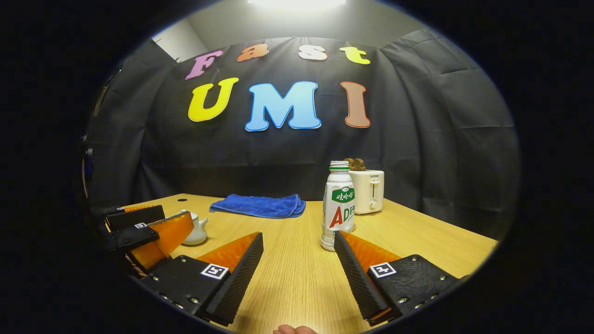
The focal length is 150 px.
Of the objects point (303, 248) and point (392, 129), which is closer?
point (303, 248)

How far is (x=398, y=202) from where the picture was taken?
2.214 feet

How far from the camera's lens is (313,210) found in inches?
21.54

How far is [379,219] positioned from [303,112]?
59.0 centimetres

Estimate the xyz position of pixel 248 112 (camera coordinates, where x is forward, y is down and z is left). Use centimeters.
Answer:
(63.8, -31.7, 24.1)

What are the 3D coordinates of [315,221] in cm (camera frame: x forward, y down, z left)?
(43.8, 17.9, -5.6)

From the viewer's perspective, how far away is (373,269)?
63mm

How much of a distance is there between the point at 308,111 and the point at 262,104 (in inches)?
8.71

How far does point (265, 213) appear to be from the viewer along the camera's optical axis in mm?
468

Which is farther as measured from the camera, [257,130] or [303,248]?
[257,130]

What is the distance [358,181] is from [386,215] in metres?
0.180

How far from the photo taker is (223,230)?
0.333 m

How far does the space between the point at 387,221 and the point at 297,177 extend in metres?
0.436

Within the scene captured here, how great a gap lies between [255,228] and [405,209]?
1.813ft

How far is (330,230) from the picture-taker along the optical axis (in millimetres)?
255

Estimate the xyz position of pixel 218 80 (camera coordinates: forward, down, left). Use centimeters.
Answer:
(63.6, -61.0, 47.4)

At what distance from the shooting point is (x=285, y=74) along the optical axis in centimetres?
63.6

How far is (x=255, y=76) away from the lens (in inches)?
25.02

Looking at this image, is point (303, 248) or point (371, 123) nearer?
point (303, 248)

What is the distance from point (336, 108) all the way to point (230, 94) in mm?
556

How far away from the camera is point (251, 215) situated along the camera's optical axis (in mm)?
469
